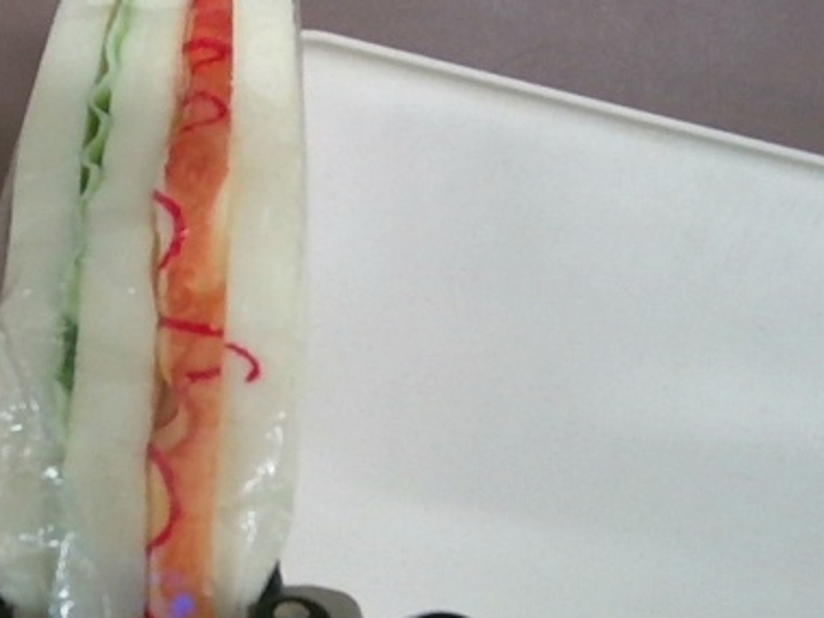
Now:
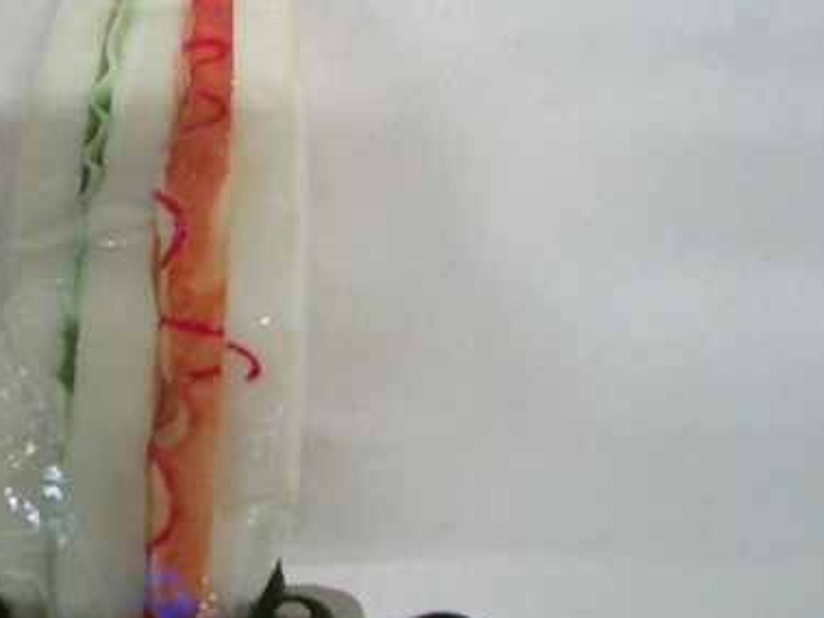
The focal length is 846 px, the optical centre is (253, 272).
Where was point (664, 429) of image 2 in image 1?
[608, 477]
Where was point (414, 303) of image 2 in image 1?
[471, 374]
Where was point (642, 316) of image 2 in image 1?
[607, 404]
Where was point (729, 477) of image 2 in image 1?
[642, 513]
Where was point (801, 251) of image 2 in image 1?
[706, 379]
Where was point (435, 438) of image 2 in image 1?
[467, 461]
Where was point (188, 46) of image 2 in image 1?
moved
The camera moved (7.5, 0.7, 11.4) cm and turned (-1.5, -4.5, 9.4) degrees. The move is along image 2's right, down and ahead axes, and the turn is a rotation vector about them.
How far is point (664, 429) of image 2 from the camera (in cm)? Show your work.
Same point in image 1: (608, 477)
Lens distortion: small
Without the rotation = (608, 477) rotated by (1.5, 4.5, -9.4) degrees = (715, 393)
Shift in x = 715 - 664 = 51 px
Pixels from centre = 715 - 253 = 462 px
Depth = (focal length × move right - pixels from centre × move ahead) / shift = (846 × 7.5 - 462 × 11.4) / 51 = (6345 - 5266.8) / 51 = 1078.2 / 51 = 21.1 cm
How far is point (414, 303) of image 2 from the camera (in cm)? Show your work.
Same point in image 1: (471, 374)
Lens distortion: small
Without the rotation = (471, 374) rotated by (1.5, 4.5, -9.4) degrees = (555, 311)
Shift in x = 555 - 414 = 141 px
Pixels from centre = 555 - 253 = 302 px
Depth = (focal length × move right - pixels from centre × move ahead) / shift = (846 × 7.5 - 302 × 11.4) / 141 = (6345 - 3442.8) / 141 = 2902.2 / 141 = 20.6 cm
